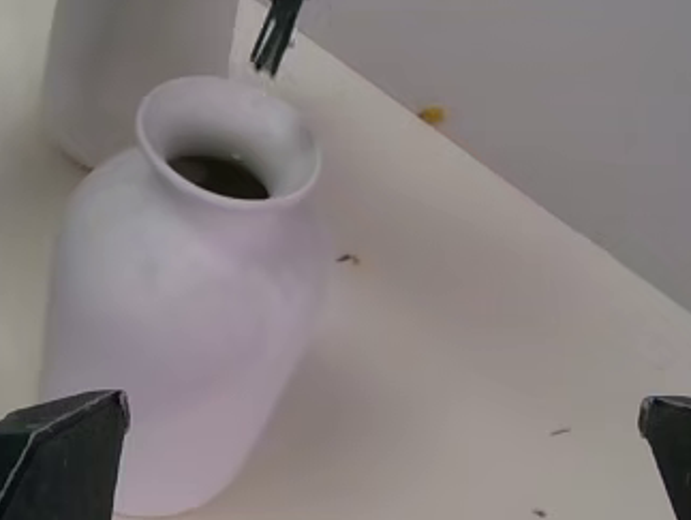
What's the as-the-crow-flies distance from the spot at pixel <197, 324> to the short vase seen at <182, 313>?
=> 0.2in
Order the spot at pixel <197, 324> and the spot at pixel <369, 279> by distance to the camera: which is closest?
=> the spot at pixel <197, 324>
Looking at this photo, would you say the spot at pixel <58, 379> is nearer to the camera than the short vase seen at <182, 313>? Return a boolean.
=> false
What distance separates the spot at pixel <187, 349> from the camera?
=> 8.4in
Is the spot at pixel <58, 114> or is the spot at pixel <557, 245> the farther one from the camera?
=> the spot at pixel <557, 245>
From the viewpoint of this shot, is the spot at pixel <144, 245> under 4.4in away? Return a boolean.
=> false
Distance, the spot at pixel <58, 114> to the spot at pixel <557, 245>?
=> 10.0in
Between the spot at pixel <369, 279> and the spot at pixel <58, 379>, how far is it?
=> 6.6in
